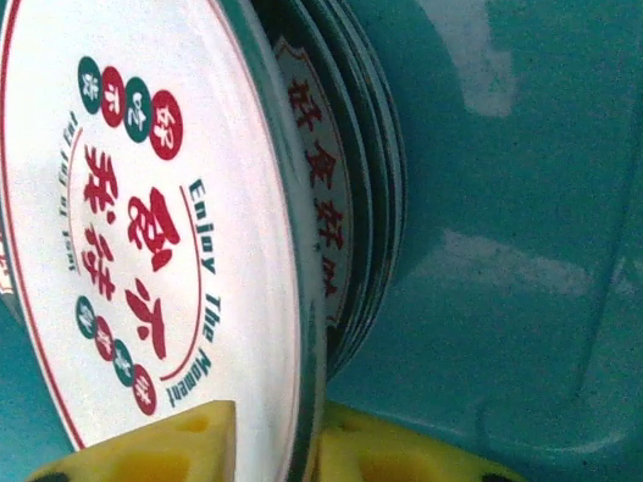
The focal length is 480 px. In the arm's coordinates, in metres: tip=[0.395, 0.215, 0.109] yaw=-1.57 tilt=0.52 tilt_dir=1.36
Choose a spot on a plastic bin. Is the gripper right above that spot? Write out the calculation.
Plastic bin: pixel (510, 348)
Where the gripper would land: (353, 325)
Gap right in the picture ≈ 0.039 m
Gap up in the picture ≈ -0.019 m
Picture right, in the arm's axes = (cos(yaw), sin(yaw)) = (cos(-1.57), sin(-1.57)) = (0.001, -1.000)
Picture up, in the arm's axes = (-sin(yaw), cos(yaw)) = (1.000, 0.001)
Move = gap right · picture right + gap up · picture up = 0.039 · (0.001, -1.000) + (-0.019) · (1.000, 0.001) = (-0.019, -0.039) m
Target = tip + move = (0.395, 0.215) + (-0.019, -0.039) = (0.376, 0.176) m
Distance to move = √((-0.019)² + (-0.039)²) = 0.043 m
Lined up (within 0.02 m)? 0.043 ≥ 0.02, so no
